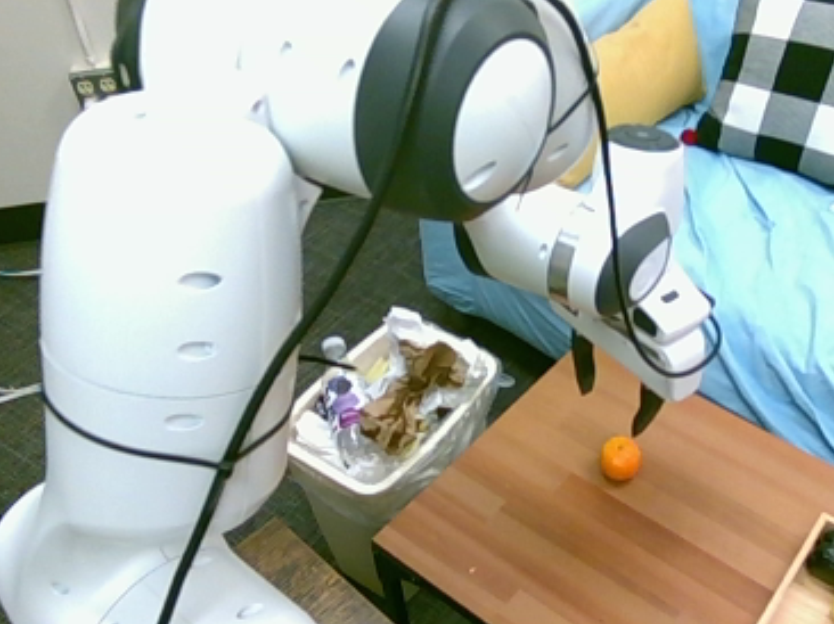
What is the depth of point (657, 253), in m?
0.77
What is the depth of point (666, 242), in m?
0.78
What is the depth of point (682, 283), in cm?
87.3
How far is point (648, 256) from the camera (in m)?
0.76
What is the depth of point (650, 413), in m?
0.98
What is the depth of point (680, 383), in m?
0.88
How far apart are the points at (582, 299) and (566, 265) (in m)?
0.03
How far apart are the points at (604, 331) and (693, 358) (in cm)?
10.9
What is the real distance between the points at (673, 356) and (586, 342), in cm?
15.5
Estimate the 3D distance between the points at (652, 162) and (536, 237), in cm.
11.8
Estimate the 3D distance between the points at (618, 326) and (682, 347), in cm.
8.5
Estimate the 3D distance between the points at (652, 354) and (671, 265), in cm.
9.2
